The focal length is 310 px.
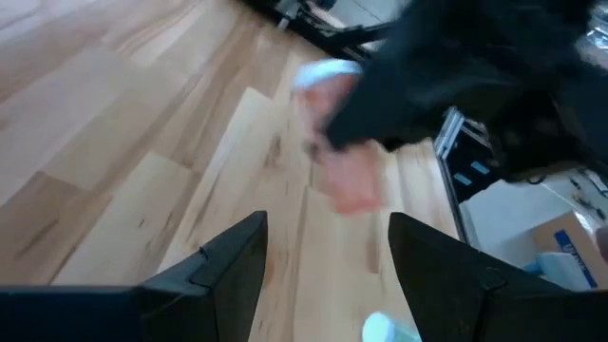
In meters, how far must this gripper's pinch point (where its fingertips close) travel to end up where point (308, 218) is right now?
0.168

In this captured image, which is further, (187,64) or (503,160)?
(187,64)

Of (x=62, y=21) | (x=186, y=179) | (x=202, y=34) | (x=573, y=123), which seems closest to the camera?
(x=573, y=123)

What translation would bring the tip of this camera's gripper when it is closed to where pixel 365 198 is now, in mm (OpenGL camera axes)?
(16, 8, -26)

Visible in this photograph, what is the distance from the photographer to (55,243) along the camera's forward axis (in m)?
0.168

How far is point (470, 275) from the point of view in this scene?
0.064 meters

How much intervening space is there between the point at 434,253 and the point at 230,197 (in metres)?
0.193

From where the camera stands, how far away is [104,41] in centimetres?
27.4

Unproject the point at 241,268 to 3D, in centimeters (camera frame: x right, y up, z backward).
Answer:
(-1.5, -2.3, -7.4)

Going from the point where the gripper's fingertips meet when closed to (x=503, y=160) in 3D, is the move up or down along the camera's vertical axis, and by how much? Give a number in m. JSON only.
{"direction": "up", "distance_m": 0.025}

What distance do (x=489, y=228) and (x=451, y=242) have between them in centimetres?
267.8

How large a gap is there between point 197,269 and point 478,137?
2.098 feet

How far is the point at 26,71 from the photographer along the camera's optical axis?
218 millimetres

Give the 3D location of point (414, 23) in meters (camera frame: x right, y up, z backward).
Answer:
(0.043, 0.060, -0.121)

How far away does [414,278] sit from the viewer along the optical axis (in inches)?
3.43

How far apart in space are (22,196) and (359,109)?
193 millimetres

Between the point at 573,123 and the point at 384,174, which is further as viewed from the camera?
the point at 384,174

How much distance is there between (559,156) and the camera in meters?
0.129

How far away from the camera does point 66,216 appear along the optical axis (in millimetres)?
178

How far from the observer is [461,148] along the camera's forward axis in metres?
0.607

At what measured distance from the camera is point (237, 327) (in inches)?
2.87

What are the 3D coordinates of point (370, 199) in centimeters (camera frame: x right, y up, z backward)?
(2.8, -1.2, -13.7)

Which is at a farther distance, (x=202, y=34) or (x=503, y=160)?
(x=202, y=34)

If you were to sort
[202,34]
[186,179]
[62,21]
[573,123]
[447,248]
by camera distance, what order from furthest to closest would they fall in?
[202,34]
[62,21]
[186,179]
[573,123]
[447,248]

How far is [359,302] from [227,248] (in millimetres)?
205

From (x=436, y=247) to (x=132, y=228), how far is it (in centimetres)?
18.4

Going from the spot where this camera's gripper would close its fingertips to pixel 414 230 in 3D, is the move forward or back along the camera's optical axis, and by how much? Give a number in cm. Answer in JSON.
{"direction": "back", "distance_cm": 2.0}
